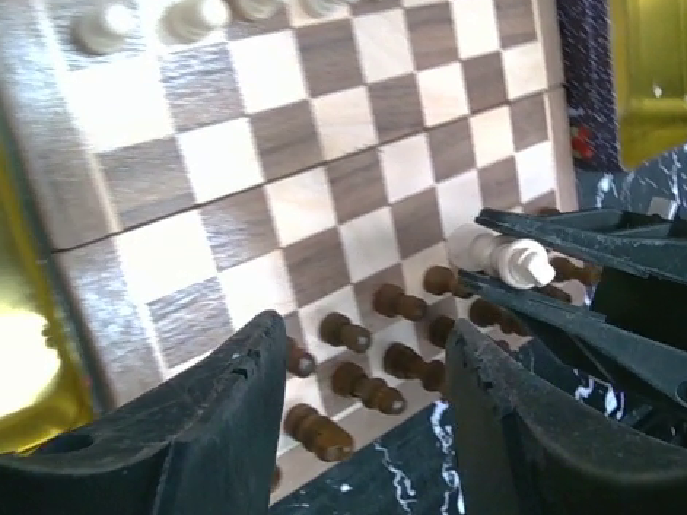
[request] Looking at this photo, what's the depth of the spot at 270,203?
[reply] around 27.0 centimetres
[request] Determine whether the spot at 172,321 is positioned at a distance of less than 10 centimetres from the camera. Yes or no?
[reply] no
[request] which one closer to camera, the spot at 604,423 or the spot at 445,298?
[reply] the spot at 604,423
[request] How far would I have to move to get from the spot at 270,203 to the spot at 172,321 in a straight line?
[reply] around 6.3 centimetres
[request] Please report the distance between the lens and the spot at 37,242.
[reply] around 22.4 centimetres
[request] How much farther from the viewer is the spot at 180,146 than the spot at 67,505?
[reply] around 19.9 centimetres
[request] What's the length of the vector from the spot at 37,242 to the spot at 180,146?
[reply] around 6.2 centimetres
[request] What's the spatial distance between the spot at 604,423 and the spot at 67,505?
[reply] around 6.6 centimetres
